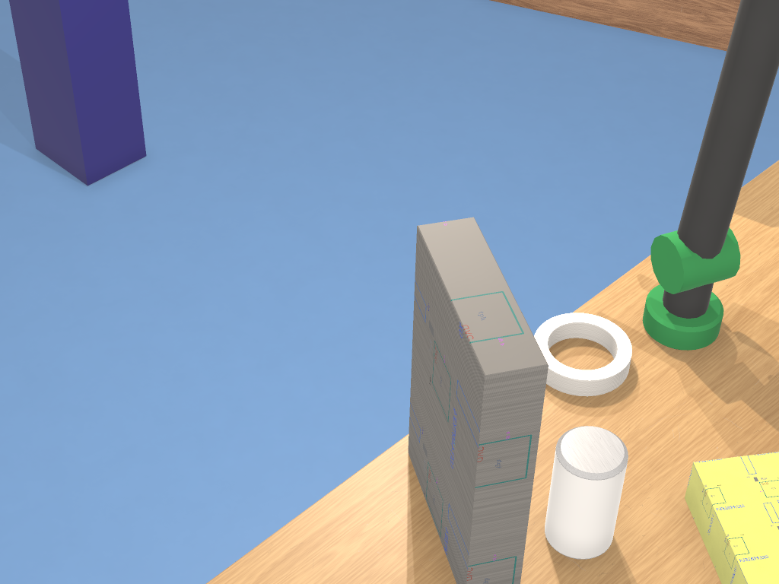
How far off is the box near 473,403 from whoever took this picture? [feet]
3.7 ft
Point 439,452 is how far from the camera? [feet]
4.2 ft
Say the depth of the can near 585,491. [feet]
4.1 ft
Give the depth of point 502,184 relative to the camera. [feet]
10.7 ft
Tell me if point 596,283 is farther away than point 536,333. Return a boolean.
true
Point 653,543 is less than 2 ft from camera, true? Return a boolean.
false
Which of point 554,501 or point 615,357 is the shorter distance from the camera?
point 554,501
